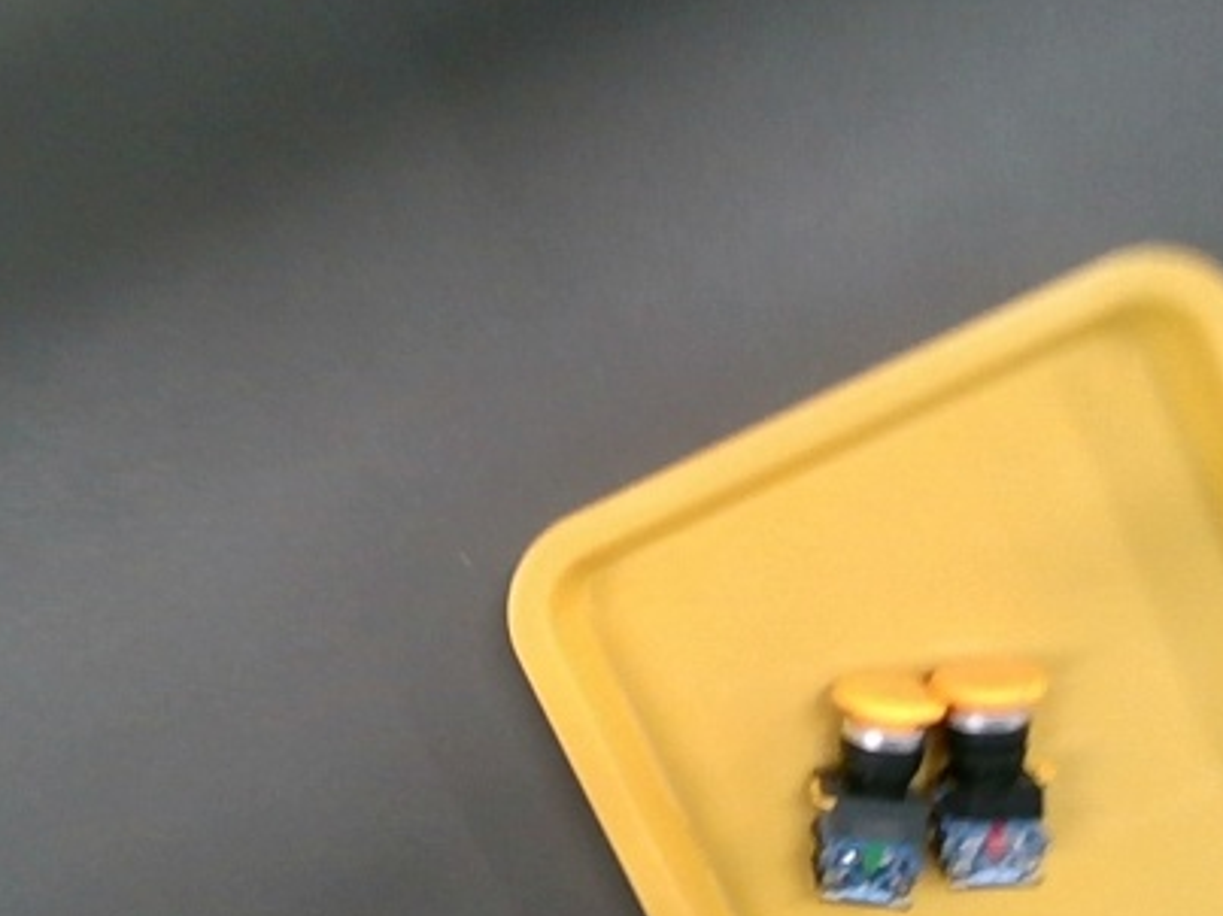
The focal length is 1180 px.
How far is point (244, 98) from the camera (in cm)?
41.5
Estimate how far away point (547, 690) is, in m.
0.416
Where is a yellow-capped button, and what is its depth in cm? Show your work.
Location: (875, 699)
Edges: (833, 700), (939, 700)
Apparent size = 939 - 833 = 106 px
Physical size ≈ 3.5 cm
Depth = focal length × physical size / apparent size = 1180 × 3.5 / 106 = 39.0 cm
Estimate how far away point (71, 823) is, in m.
0.469
